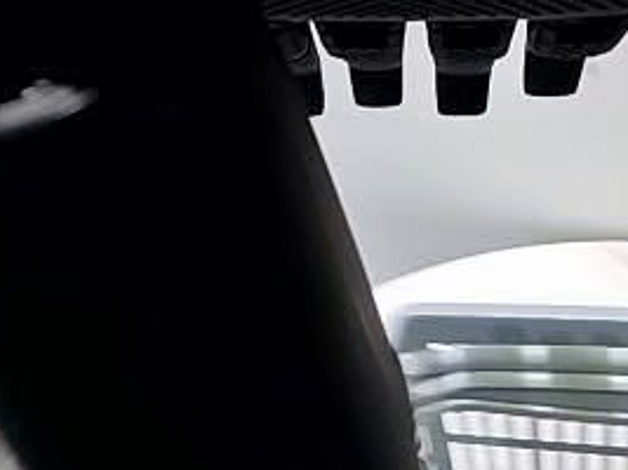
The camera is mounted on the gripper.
Query: Could you figure out which of point [577, 287] and point [610, 34] is farther away?
[a] point [577, 287] [b] point [610, 34]
Result: a
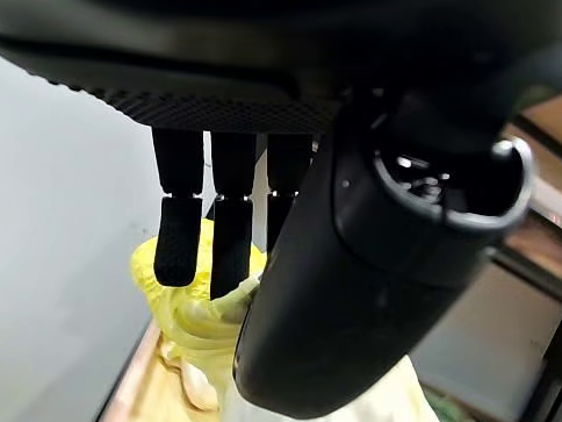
Query: Could you figure out which of point [401, 400] and point [316, 235] is farther away?
[a] point [316, 235] [b] point [401, 400]
Result: b
